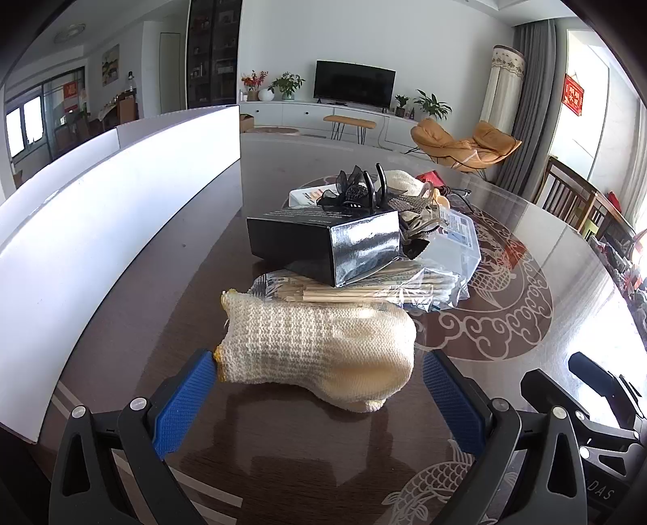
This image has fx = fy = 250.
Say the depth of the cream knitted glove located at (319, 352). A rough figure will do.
Depth: 101 mm.

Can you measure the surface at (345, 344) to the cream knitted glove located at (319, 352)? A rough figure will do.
About 11 mm.

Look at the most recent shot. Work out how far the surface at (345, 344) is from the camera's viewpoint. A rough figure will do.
Depth: 100 mm.

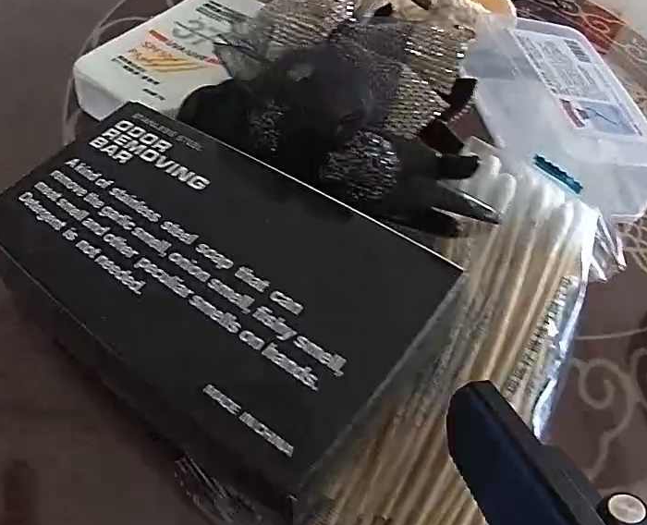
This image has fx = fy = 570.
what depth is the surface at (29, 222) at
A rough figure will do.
120 mm or so.

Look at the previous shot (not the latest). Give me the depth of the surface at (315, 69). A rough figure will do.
It's 2146 mm away.

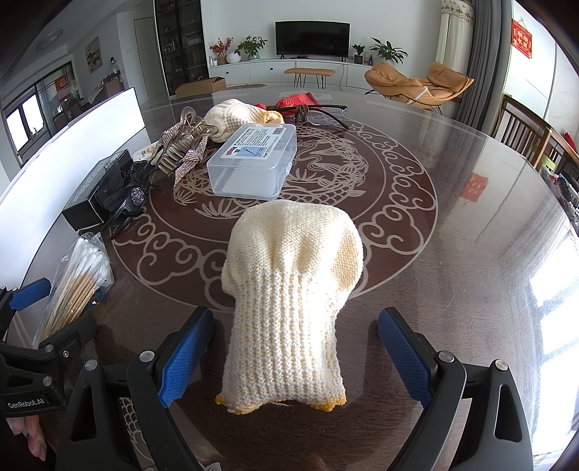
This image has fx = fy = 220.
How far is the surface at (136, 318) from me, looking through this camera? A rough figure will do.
114 mm, roughly.

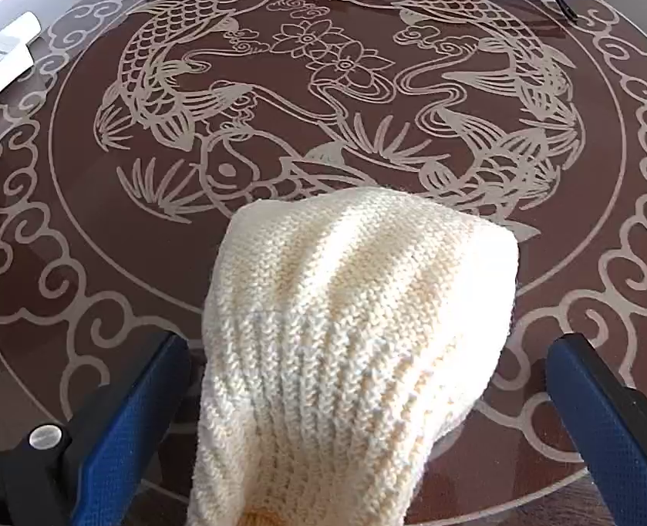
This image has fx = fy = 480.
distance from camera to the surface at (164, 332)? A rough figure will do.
114 mm, roughly.

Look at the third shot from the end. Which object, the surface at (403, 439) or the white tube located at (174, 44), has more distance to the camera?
That's the white tube located at (174, 44).

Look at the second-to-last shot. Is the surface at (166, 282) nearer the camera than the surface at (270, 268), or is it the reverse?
The surface at (270, 268), by the look of it.

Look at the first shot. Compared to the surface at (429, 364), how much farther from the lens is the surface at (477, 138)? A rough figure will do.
Estimated 1412 mm.

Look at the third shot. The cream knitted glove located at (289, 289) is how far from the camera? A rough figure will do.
It's 82 mm away.

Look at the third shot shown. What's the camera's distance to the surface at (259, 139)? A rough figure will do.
The surface at (259, 139) sits about 176 mm away.

